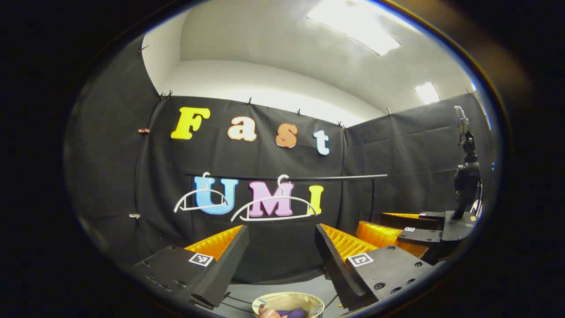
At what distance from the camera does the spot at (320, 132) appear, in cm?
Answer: 129 cm
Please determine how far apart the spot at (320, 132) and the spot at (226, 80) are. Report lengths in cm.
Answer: 159 cm
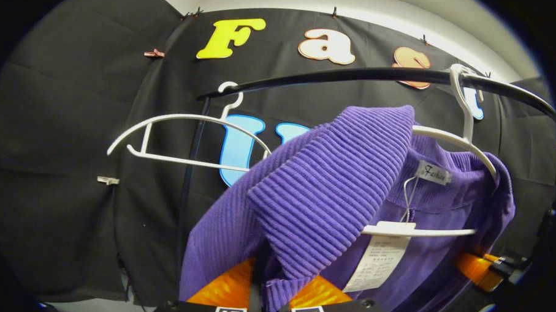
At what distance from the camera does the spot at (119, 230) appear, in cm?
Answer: 65 cm
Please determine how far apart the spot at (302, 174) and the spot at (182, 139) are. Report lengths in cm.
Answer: 74 cm
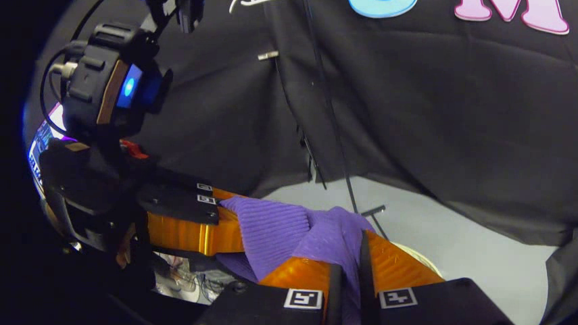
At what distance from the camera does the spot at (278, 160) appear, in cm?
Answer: 128 cm
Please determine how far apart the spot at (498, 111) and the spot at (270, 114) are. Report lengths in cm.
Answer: 103 cm
